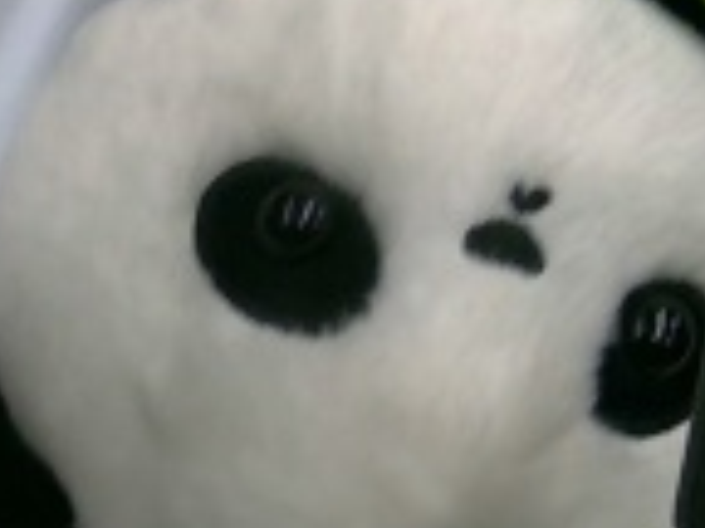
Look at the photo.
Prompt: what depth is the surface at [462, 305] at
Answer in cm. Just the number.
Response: 13.1

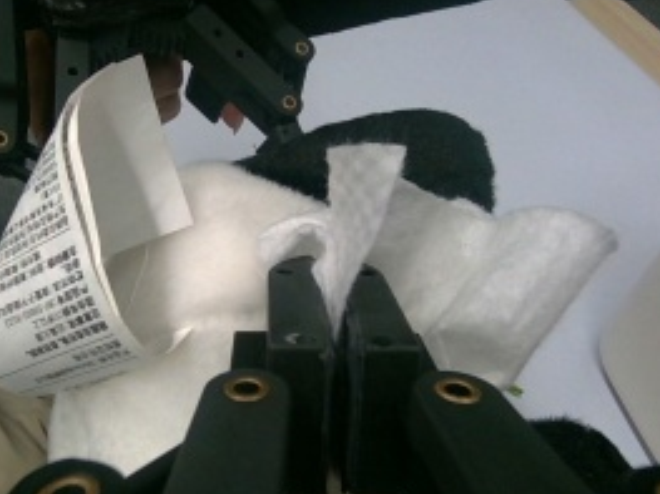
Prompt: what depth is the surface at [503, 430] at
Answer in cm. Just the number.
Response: 6.4

